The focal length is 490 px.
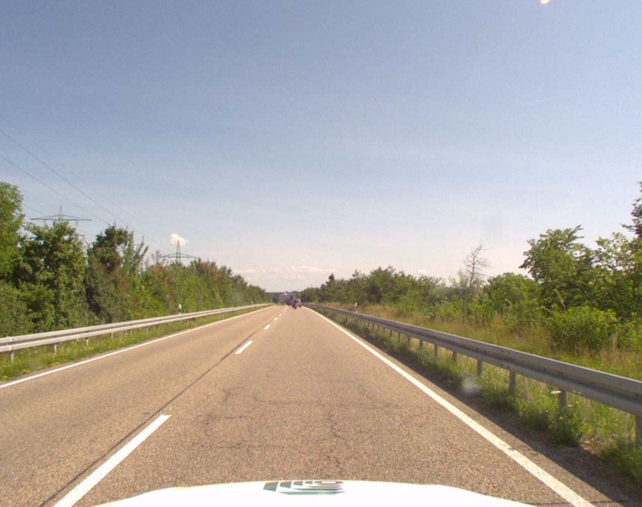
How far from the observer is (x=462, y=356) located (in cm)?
1066

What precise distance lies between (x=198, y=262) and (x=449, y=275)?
108 feet

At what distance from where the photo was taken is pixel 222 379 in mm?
9187

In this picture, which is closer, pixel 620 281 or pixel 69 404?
pixel 69 404

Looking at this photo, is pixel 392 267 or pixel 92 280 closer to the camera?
pixel 92 280

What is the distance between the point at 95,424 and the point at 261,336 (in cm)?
1378

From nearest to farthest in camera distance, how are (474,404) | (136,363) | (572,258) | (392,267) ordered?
1. (474,404)
2. (136,363)
3. (572,258)
4. (392,267)

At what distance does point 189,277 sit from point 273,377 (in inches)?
1695

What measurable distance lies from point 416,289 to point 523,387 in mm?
38412

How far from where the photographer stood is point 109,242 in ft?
85.7

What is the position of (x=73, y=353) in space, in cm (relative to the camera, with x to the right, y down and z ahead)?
(-683, 271, 1288)

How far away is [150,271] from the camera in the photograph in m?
37.0

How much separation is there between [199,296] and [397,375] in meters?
41.0

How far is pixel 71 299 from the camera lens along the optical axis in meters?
21.1

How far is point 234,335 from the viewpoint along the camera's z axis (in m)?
20.3

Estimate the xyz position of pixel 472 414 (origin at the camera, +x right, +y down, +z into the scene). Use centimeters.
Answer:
(189, 203, 613)

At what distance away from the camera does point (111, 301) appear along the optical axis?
23.7 m

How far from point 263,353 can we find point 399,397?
22.5 ft

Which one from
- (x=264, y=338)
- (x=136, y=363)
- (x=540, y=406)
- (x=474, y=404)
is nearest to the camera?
(x=540, y=406)

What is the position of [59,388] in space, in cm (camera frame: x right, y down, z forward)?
(-478, 244, 851)

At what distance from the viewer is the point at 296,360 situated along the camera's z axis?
1177cm

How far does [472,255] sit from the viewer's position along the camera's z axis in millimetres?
41092
